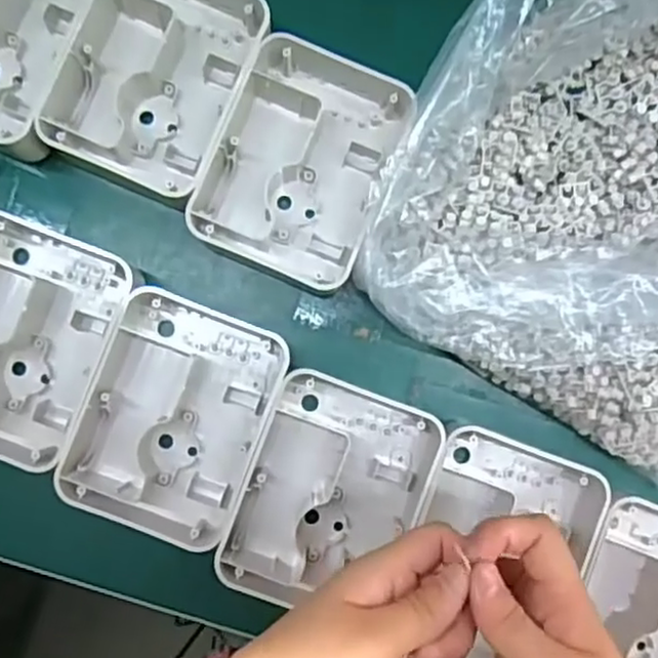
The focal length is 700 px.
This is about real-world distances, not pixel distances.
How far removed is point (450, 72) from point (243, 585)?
0.30m

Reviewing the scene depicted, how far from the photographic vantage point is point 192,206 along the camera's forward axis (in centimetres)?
39.1

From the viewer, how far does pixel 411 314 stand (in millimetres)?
383

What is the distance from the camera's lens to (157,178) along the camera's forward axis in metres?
0.43

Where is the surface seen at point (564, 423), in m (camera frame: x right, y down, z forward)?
(0.143, 0.058, 0.427)

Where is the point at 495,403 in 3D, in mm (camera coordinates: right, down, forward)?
(103, 46, 434)

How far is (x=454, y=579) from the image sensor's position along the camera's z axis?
279mm

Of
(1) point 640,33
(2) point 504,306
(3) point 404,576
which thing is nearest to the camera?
(3) point 404,576

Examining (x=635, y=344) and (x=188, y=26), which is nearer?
(x=635, y=344)

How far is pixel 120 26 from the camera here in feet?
1.41

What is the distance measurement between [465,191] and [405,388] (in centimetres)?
12.5

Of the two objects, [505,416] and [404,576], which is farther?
[505,416]

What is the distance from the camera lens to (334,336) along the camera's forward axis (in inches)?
17.17

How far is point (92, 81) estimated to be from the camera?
0.42 metres

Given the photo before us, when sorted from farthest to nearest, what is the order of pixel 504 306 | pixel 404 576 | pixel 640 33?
pixel 640 33 > pixel 504 306 > pixel 404 576

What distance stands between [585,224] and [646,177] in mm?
45

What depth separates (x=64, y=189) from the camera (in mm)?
436

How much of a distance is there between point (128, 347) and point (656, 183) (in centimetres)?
32.8

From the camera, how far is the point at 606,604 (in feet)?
1.39

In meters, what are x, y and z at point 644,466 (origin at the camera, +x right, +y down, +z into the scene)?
(0.190, 0.083, 0.424)

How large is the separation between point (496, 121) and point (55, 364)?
29.8 cm

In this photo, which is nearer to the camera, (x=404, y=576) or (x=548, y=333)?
(x=404, y=576)

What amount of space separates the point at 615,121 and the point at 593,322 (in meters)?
0.14
